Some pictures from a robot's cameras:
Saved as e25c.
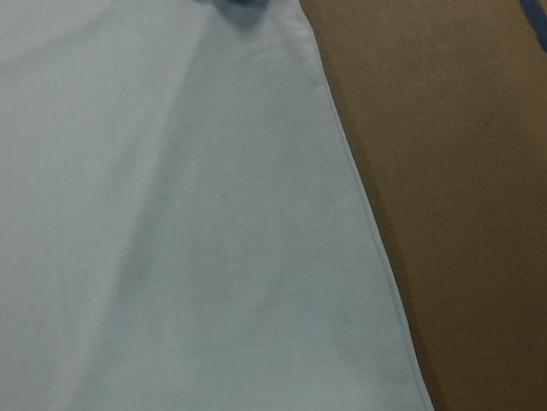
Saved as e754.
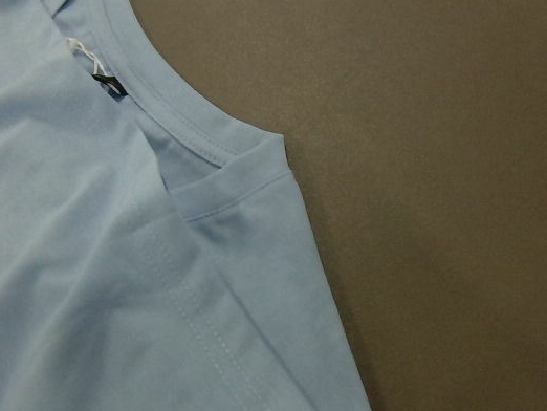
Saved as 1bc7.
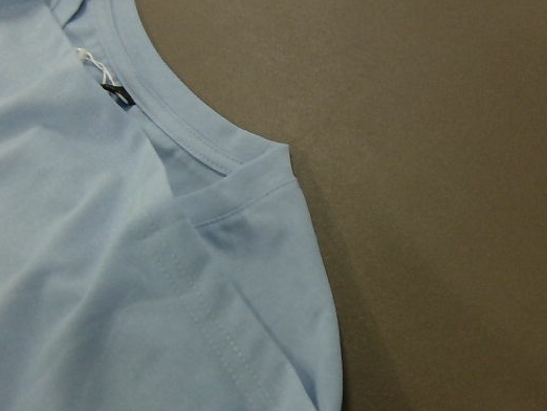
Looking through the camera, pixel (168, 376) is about 0.183 m away.
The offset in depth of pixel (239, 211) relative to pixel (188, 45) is -0.051 m.
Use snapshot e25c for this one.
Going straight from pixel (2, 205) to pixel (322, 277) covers 0.240 m.
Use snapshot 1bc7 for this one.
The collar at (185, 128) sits 0.236 m from the camera.
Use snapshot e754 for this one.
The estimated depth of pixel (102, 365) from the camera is 0.188 m.
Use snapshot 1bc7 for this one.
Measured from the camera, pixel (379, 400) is 0.168 m away.
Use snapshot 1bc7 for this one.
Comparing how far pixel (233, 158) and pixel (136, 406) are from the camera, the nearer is pixel (136, 406).
